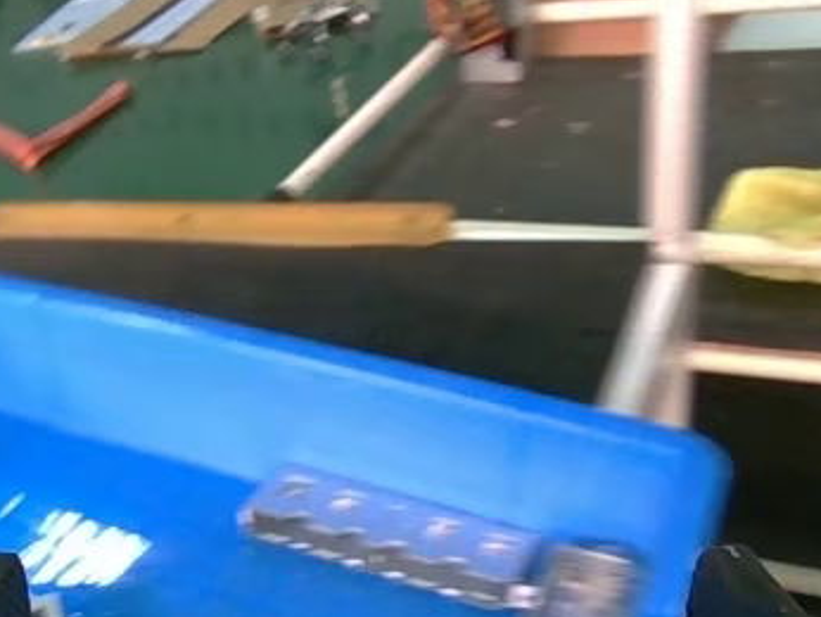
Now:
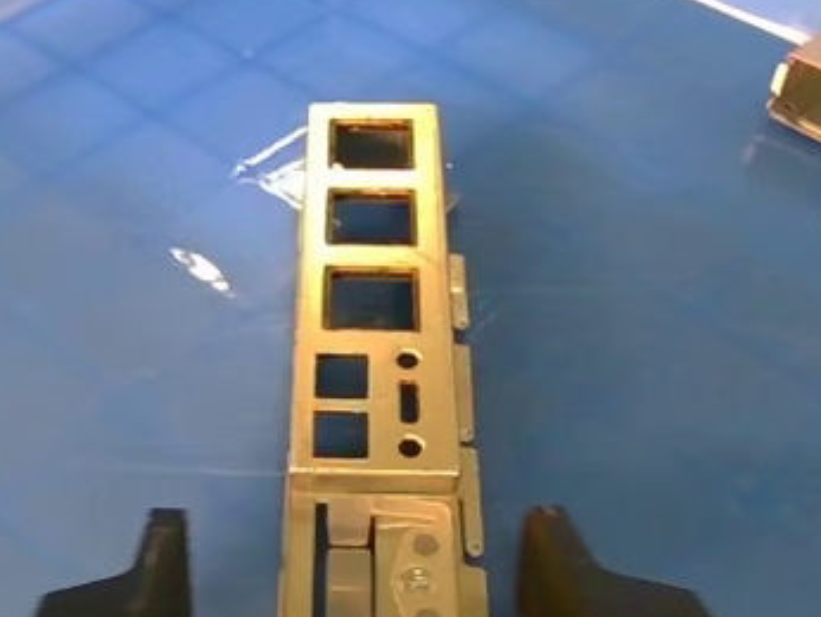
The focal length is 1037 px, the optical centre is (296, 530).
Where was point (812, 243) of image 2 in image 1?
[281, 603]
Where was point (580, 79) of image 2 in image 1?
[144, 535]
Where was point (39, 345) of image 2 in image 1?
out of view
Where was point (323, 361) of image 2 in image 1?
out of view
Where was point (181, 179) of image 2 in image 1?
out of view
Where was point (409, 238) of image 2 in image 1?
out of view
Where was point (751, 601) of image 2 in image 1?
out of view
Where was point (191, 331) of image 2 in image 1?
out of view
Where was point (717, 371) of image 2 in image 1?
out of view
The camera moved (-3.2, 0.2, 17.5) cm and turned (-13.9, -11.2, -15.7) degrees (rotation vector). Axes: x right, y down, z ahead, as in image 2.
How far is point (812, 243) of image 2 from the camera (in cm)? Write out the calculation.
In image 1: (281, 603)
Lens distortion: small
Without the rotation = (281, 603) rotated by (13.9, 11.2, 15.7) degrees = (501, 373)
Shift in x = 501 - 812 = -311 px
Pixels from centre = 501 - 296 = 205 px
Depth = (focal length * move right - pixels from centre * move ahead) / shift = (1037 * (-3.2) - 205 * 17.5) / (-311) = (-3318.4 - 3587.5) / (-311) = -6905.9 / (-311) = 22.2 cm
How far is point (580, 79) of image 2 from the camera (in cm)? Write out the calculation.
In image 1: (144, 535)
Lens distortion: small
Without the rotation = (144, 535) rotated by (13.9, 11.2, 15.7) degrees = (384, 267)
Shift in x = 384 - 580 = -196 px
Pixels from centre = 384 - 296 = 88 px
Depth = (focal length * move right - pixels from centre * move ahead) / shift = (1037 * (-3.2) - 88 * 17.5) / (-196) = (-3318.4 - 1540) / (-196) = -4858.4 / (-196) = 24.8 cm
